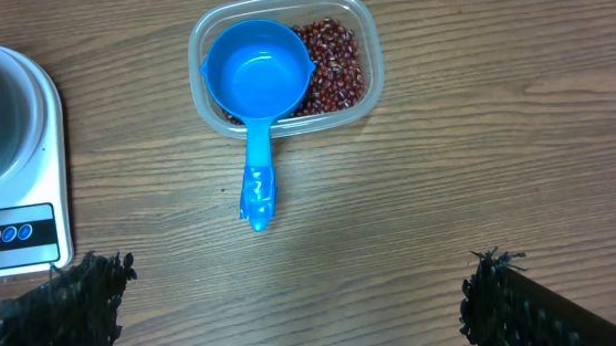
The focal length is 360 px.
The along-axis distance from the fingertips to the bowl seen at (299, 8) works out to 26.2 centimeters.
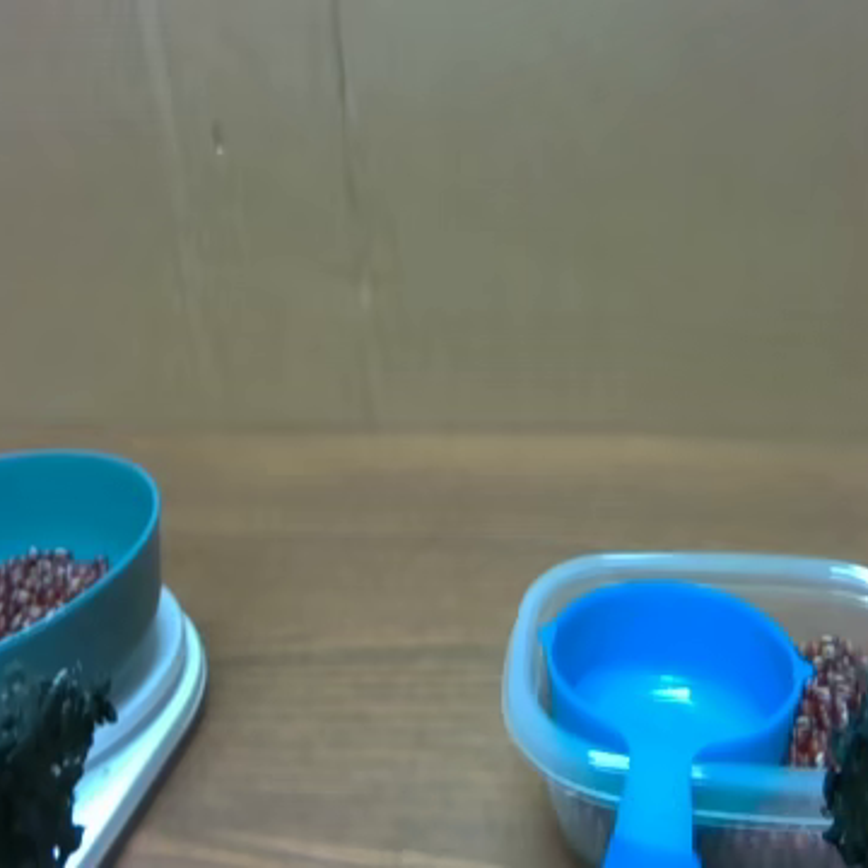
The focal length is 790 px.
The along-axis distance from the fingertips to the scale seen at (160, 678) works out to 18.2 centimeters.
